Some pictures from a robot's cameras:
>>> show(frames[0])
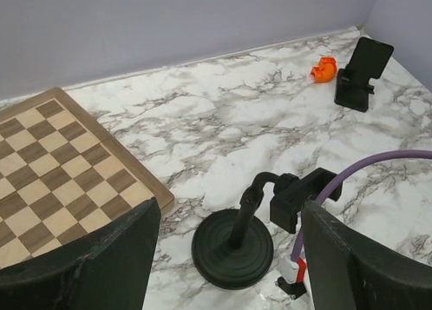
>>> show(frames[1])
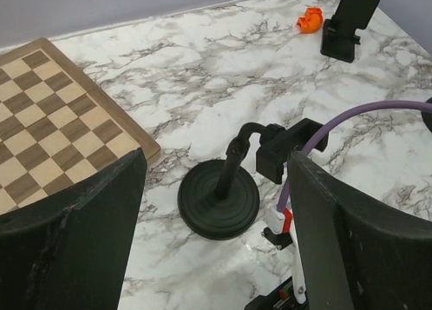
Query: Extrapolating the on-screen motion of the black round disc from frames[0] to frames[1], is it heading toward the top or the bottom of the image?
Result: the top
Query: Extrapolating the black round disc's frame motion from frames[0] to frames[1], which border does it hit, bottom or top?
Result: top
